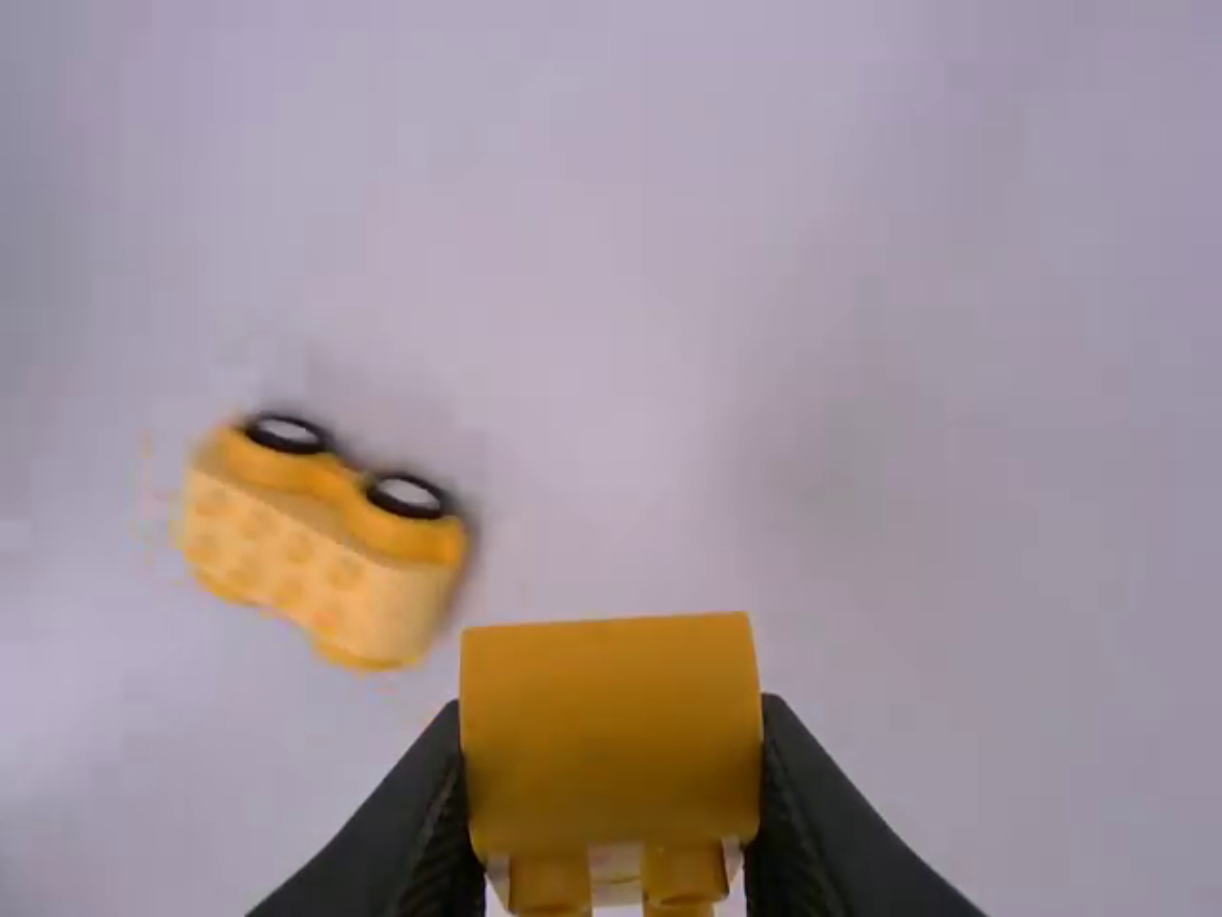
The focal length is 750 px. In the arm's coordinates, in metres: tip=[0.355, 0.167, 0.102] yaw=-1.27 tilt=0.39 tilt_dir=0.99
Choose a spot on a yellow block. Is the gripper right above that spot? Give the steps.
Yellow block: at (611, 738)
Going straight down, the gripper lands at: (618, 741)
Error right in the image ≈ 0.004 m
Error up in the image ≈ 0.010 m
Image right, in the arm's axes = (cos(yaw), sin(yaw)) = (cos(-1.27), sin(-1.27)) = (0.296, -0.955)
Image up, in the arm's axes = (-sin(yaw), cos(yaw)) = (0.955, 0.296)
Move = error right × image right + error up × image up = 0.004 × (0.296, -0.955) + 0.010 × (0.955, 0.296) = (0.011, -0.001) m
Target = tip + move = (0.355, 0.167) + (0.011, -0.001) = (0.366, 0.166) m
Distance to move = √(0.011² + (-0.001)²) = 0.011 m
Lined up (within 0.02 m)? 0.011 < 0.02, so yes
